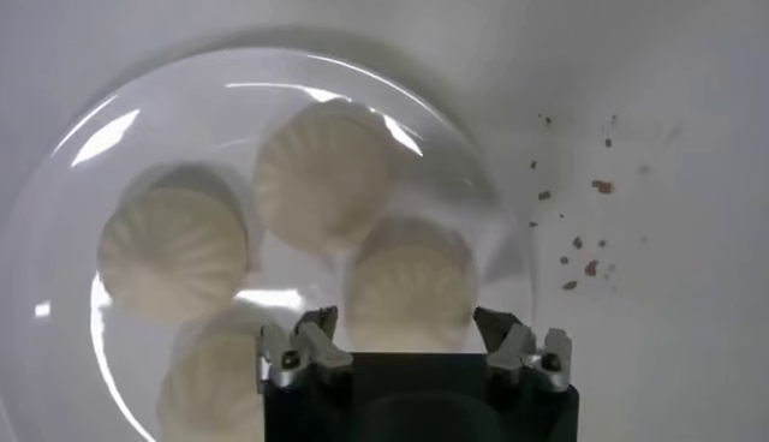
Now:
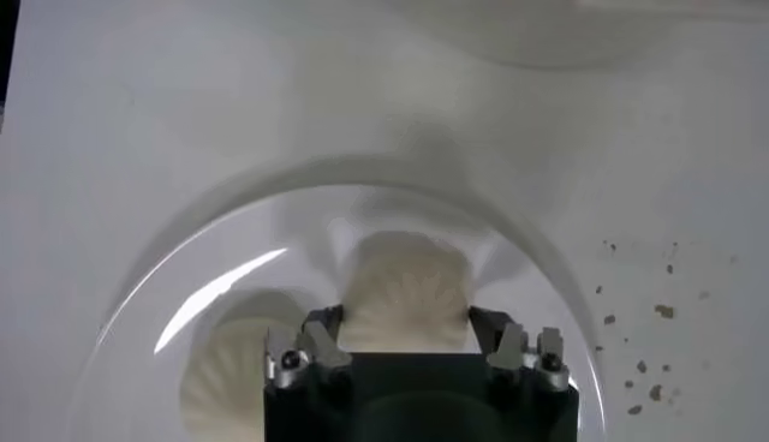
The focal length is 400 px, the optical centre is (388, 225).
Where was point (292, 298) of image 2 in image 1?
[219, 174]
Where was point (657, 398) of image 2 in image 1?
[593, 273]
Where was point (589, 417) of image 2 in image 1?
[519, 288]
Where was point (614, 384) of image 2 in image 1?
[548, 261]
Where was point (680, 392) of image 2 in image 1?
[616, 267]
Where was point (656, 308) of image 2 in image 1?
[593, 183]
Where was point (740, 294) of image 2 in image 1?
[681, 169]
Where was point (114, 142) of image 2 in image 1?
[29, 20]
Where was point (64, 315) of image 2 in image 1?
out of view
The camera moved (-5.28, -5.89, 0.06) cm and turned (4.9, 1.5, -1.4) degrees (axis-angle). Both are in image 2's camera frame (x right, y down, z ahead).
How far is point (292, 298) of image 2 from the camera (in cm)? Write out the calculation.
Match in image 1: (219, 174)
Lens distortion: small
With the camera's turn undone = (219, 174) rotated by (-4.9, -1.5, 1.4) degrees = (209, 204)
Parallax in y = 204 - 298 = -94 px
Pixels from centre = 204 - 225 = -21 px
Depth = (focal length * move down - pixels from centre * move ahead) / parallax = (400 * (-5.89) - (-21) * 0.06) / (-94) = (-2356 - (-1.26)) / (-94) = -2354.74 / (-94) = 25.1 cm
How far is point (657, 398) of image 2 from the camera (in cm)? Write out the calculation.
Match in image 1: (593, 273)
Lens distortion: small
With the camera's turn undone = (593, 273) rotated by (-4.9, -1.5, 1.4) degrees = (581, 312)
Parallax in y = 312 - 398 = -86 px
Pixels from centre = 312 - 225 = 87 px
Depth = (focal length * move down - pixels from centre * move ahead) / parallax = (400 * (-5.89) - 87 * 0.06) / (-86) = (-2356 - 5.22) / (-86) = -2361.22 / (-86) = 27.5 cm
